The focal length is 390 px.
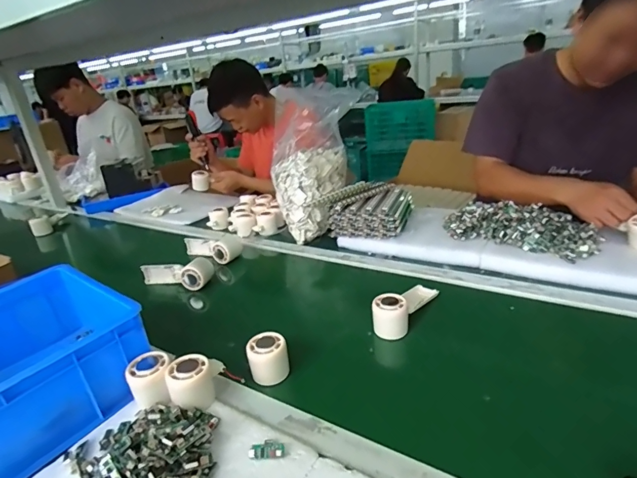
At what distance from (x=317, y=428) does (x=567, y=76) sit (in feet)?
3.241

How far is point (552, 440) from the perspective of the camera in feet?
2.372

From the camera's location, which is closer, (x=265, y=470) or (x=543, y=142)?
(x=265, y=470)

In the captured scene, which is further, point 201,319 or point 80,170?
point 80,170

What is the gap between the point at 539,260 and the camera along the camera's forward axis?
0.750 m

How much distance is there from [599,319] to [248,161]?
1244 millimetres

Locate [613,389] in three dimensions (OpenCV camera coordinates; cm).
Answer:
(50.8, 25.9, 67.7)

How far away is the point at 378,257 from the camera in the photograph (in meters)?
0.895

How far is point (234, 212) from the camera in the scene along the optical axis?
45.18 inches

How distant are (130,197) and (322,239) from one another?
846mm

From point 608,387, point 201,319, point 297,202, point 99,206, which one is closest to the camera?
point 608,387

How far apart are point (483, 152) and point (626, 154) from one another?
36.0 cm

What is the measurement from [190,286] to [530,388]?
71.1cm

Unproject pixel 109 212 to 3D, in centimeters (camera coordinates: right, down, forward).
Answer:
(-75.1, -9.4, 141.4)

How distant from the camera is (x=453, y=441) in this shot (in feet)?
2.642

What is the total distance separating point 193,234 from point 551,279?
3.028 ft

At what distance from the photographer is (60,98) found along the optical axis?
1908 mm

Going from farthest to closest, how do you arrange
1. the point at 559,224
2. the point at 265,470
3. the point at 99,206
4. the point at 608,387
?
the point at 99,206
the point at 559,224
the point at 608,387
the point at 265,470

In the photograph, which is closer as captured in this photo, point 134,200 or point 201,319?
point 201,319

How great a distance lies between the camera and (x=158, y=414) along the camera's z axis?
1.511 ft

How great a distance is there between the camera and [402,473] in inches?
16.47

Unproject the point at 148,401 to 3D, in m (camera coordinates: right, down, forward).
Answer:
(-0.215, 0.204, 0.496)

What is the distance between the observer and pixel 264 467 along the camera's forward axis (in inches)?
16.69
